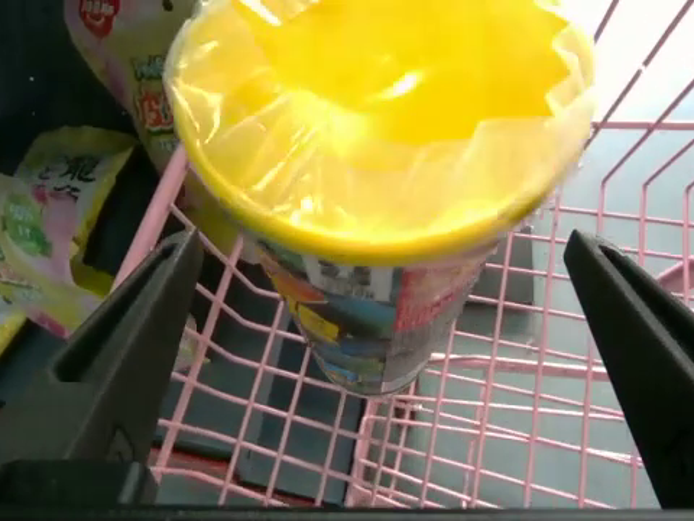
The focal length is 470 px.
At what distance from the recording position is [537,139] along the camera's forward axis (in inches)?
2.63

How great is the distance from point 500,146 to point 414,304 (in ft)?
0.139

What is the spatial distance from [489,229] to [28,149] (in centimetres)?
62.1

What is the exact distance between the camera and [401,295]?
9.1 centimetres

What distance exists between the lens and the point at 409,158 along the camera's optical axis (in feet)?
0.226

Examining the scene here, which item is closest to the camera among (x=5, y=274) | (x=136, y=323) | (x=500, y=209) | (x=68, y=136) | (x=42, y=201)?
(x=500, y=209)

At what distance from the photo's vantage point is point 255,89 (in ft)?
0.248

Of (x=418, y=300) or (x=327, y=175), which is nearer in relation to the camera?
(x=327, y=175)

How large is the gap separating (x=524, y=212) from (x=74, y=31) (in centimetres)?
36.4

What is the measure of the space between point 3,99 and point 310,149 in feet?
1.887

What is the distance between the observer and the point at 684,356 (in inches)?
3.16

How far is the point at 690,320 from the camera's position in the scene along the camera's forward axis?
8.7cm

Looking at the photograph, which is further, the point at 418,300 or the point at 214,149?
the point at 418,300

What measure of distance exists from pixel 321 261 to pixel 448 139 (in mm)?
26

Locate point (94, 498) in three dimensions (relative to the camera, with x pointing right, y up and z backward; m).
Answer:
(-0.032, -0.030, -0.060)

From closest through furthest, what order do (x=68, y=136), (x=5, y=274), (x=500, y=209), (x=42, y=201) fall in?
(x=500, y=209) → (x=42, y=201) → (x=5, y=274) → (x=68, y=136)

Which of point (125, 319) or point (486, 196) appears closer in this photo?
point (486, 196)

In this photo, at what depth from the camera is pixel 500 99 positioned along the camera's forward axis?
69 millimetres

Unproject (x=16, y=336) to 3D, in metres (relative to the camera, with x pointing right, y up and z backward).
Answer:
(-0.301, -0.069, -0.432)

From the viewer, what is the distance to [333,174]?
0.067m

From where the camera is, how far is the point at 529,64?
0.070m

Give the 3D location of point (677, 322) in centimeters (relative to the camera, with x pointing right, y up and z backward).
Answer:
(6.2, -1.1, -8.9)

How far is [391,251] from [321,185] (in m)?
0.013
